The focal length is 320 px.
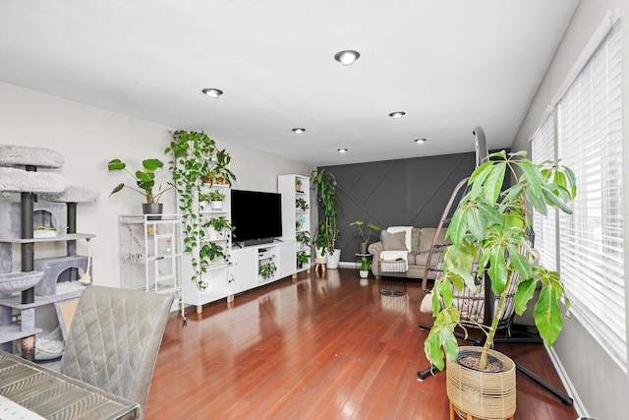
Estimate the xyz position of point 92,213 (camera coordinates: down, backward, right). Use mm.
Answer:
(39, -3180, -2179)

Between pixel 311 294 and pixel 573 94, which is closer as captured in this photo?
pixel 573 94

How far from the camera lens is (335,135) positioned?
179 inches

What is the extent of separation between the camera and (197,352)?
9.29 ft

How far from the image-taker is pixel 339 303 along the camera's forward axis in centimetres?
430

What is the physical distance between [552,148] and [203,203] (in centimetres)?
378

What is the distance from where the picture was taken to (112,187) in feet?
11.1

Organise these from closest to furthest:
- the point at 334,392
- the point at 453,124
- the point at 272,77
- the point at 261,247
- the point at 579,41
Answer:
the point at 579,41 < the point at 334,392 < the point at 272,77 < the point at 453,124 < the point at 261,247

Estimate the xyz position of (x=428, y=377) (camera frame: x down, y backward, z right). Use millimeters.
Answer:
(1211, -2344, 830)

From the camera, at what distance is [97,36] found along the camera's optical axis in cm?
196

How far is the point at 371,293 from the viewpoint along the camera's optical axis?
4.82 meters

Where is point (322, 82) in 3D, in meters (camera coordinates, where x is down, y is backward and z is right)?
(-1.07, -2.71, 0.07)

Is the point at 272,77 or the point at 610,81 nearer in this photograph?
the point at 610,81

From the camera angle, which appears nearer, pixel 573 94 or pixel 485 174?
pixel 485 174

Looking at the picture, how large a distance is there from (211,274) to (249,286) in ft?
2.00

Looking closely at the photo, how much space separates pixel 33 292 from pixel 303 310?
8.52ft

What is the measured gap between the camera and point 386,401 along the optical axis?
207 cm

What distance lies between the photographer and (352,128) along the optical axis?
4199 millimetres

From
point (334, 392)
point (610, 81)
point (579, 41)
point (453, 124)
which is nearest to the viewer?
point (610, 81)

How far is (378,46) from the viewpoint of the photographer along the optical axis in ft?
7.07

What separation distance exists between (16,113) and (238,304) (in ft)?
9.88

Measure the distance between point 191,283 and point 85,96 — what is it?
7.55 ft

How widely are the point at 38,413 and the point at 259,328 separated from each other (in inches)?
103
